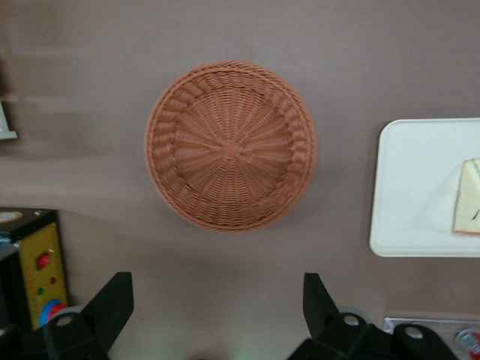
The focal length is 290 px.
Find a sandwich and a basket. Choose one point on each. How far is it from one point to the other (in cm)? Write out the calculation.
Sandwich: pixel (466, 196), depth ≈ 54.3 cm
Basket: pixel (230, 146), depth ≈ 53.3 cm
Difference in the image plane ≈ 45.3 cm
Depth difference = 54.3 − 53.3 = 1.0 cm
Straight-line distance = √(difference in the image plane² + depth difference²) = √(45.3² + 1.0²) = 45.3 cm
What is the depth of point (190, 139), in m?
0.538
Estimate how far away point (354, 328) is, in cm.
9.9
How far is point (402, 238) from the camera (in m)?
0.571
